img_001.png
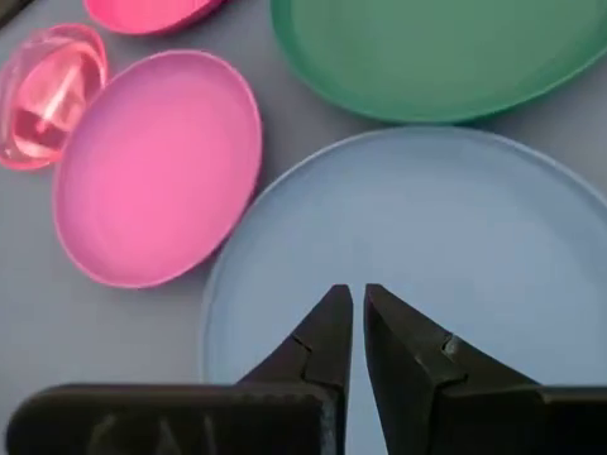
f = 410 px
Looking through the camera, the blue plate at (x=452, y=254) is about 238 mm away.
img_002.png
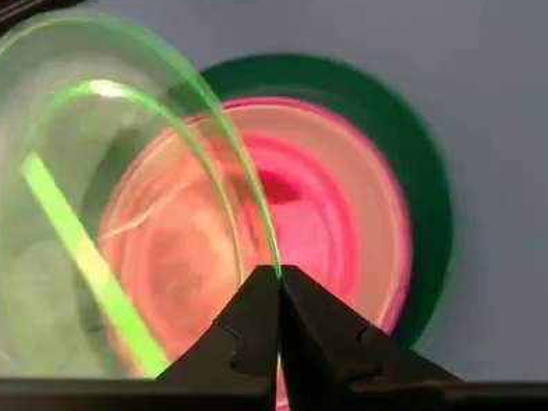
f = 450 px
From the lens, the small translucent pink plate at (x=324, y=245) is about 262 mm away.
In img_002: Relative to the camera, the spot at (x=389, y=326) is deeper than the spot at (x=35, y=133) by 83 mm.
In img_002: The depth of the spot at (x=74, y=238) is 152 mm.
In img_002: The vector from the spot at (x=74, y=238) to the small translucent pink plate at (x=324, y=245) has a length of 148 mm.
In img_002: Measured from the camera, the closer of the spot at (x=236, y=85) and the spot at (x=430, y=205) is the spot at (x=430, y=205).
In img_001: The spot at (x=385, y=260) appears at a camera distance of 250 mm.
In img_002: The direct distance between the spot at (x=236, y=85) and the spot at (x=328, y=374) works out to 278 mm.
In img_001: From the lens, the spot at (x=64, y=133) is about 379 mm away.
